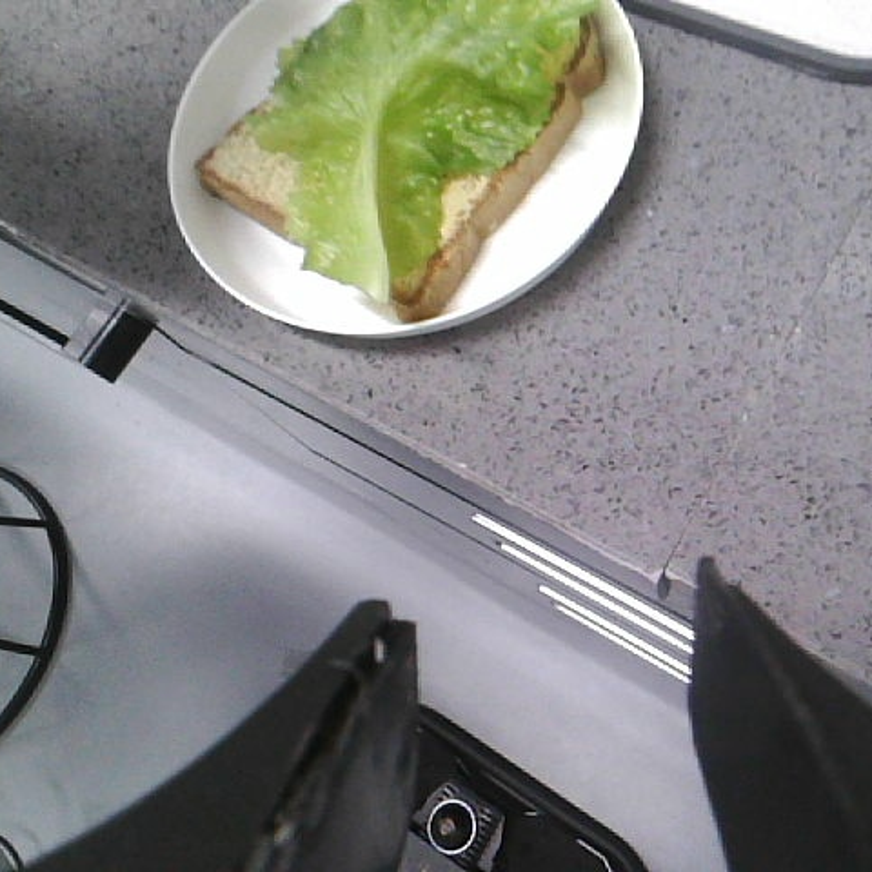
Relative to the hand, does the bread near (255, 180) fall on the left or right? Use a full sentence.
From the hand's current position, the bread near (255, 180) is to the left.
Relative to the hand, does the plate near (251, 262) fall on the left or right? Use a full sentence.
From the hand's current position, the plate near (251, 262) is to the left.
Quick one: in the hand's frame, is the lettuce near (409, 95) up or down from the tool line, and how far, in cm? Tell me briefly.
It's 6.5 centimeters up.
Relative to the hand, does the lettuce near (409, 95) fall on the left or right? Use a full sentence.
From the hand's current position, the lettuce near (409, 95) is to the left.
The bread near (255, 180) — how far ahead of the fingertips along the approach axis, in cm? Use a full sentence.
The bread near (255, 180) lies ahead of the gripper tips, along the gripper axis, by 24.1 centimeters.
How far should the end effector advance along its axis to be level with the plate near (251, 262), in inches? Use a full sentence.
In the pointing direction, the distance still to close between the jaws and the plate near (251, 262) is 9.3 inches.
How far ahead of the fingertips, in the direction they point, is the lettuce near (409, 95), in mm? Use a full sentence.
Only counting the approach direction, the lettuce near (409, 95) is forward of the fingertip plane by 230 millimeters.
